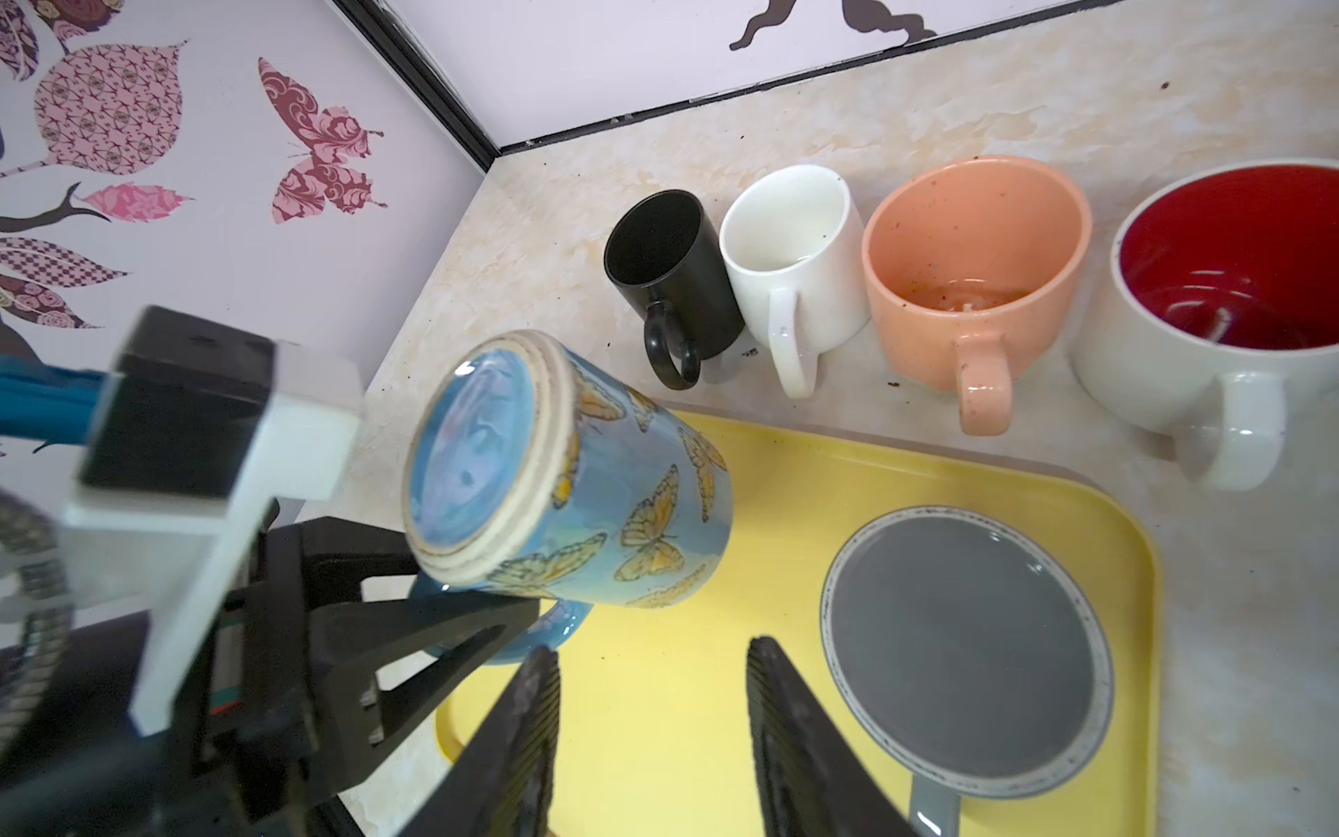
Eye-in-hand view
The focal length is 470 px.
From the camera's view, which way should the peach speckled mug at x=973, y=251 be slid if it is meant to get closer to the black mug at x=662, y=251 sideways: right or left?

Left

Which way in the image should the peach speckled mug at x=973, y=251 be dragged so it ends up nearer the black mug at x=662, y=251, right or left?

Left

